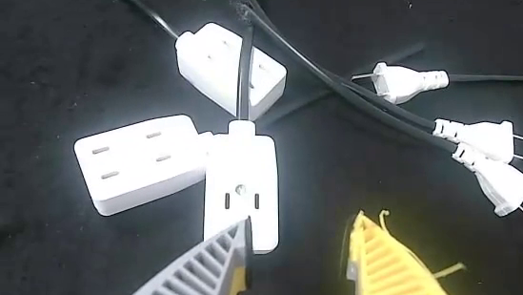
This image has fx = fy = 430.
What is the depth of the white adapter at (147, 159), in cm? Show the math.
Actual span ≈ 5.2 cm
Edges: (85, 180), (211, 138)
Apparent span = √((211 - 85)² + (180 - 138)²) = 133 px
Distance = focal length · actual span / apparent span = 430 · 5.2 / 133 = 16.8 cm
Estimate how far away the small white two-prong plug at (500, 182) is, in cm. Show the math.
Actual span ≈ 2.0 cm
Edges: (492, 202), (509, 165)
Apparent span = √((509 - 492)² + (202 - 165)²) = 41 px
Distance = focal length · actual span / apparent span = 430 · 2.0 / 41 = 21.0 cm
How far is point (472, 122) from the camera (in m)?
0.23
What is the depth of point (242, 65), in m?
0.20
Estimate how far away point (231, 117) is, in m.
0.21
